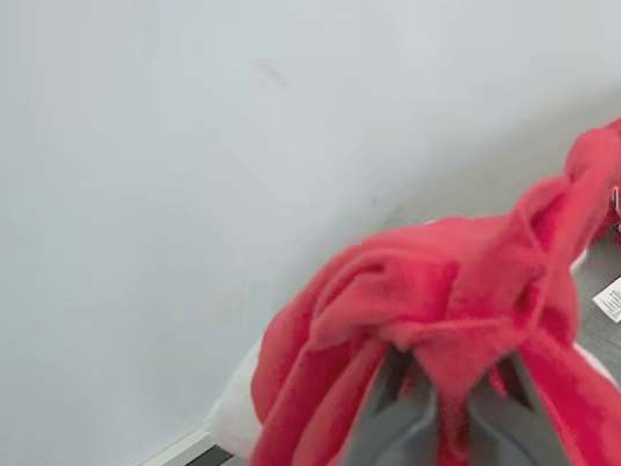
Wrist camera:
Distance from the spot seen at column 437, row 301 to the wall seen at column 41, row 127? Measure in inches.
16.4

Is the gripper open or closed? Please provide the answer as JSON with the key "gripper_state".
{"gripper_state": "closed"}

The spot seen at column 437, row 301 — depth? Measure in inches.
3.9

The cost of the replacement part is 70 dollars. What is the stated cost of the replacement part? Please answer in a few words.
70 dollars

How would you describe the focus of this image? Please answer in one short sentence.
The image is somewhat soft, and the gripper at the bottom edge is blurred.

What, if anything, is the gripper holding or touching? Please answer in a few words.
A piece of red fabric

